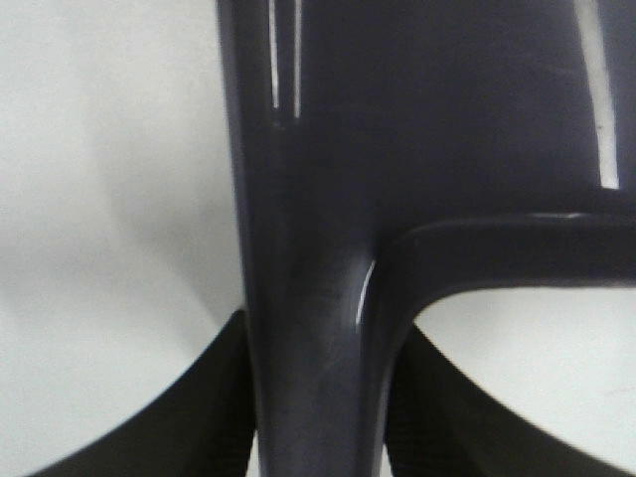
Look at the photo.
pixel (368,223) distance to camera:
0.126 meters.
pixel (172,321) / pixel (626,221) distance:
0.124 meters.
measured depth of pixel (342,303):
0.132 meters.
pixel (626,221) depth value:
0.128 meters.
pixel (456,202) range from camera:
0.125 meters.
point-to-point distance pixel (526,45)–pixel (342,303):
0.076 meters.
measured depth of pixel (172,321):
0.136 meters.
pixel (526,45) z distance from camera:
0.108 meters.
